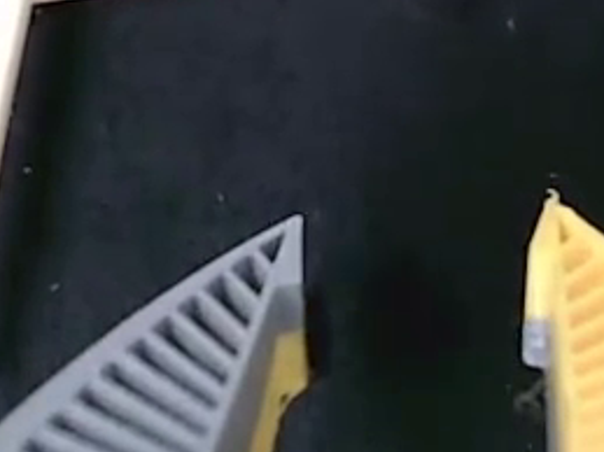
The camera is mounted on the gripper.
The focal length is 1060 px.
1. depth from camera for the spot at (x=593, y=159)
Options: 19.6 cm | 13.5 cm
13.5 cm
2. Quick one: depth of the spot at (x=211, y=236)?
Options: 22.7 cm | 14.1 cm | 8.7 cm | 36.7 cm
14.1 cm
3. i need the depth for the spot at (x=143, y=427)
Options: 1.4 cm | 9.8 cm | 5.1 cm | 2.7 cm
9.8 cm
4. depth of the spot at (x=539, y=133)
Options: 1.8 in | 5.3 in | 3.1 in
5.3 in
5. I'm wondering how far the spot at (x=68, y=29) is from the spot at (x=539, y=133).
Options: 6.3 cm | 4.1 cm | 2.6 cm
6.3 cm
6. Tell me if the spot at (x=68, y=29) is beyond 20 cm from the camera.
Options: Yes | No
No
